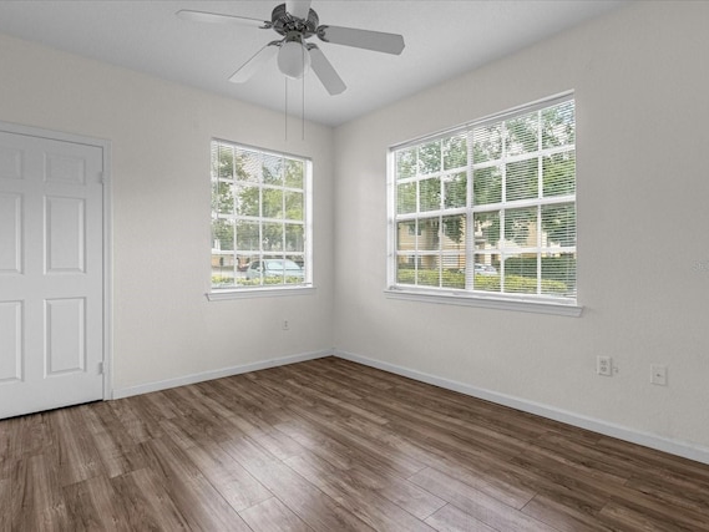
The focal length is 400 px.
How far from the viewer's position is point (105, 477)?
82.3 inches

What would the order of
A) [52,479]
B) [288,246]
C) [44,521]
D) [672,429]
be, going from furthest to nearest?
[288,246] > [672,429] > [52,479] > [44,521]

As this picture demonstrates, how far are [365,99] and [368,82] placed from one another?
0.36 metres

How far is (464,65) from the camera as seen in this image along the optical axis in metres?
3.36

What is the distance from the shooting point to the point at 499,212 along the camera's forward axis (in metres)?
3.36

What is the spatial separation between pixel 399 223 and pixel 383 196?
1.13 feet

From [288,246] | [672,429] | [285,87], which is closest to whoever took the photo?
[672,429]

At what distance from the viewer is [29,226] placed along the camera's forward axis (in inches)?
114

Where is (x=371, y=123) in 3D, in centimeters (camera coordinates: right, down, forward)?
(19, -155, 438)

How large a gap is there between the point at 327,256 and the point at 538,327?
251 centimetres

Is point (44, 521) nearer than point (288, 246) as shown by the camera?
Yes

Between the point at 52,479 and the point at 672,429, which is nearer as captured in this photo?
the point at 52,479

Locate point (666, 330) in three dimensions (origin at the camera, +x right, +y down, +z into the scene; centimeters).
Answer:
(189, 39, 251)

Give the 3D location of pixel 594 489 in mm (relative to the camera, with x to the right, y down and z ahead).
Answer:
(1208, 1123, 2065)

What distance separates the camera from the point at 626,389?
2.66 m

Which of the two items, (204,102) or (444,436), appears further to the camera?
(204,102)

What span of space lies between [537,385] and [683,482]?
1020mm

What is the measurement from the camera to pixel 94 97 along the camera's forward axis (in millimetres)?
3192

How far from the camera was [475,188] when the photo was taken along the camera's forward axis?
3525mm

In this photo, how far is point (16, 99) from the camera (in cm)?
287

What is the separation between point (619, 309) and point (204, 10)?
131 inches

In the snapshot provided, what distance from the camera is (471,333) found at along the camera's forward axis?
3.50 metres

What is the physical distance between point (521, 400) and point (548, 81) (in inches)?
94.7
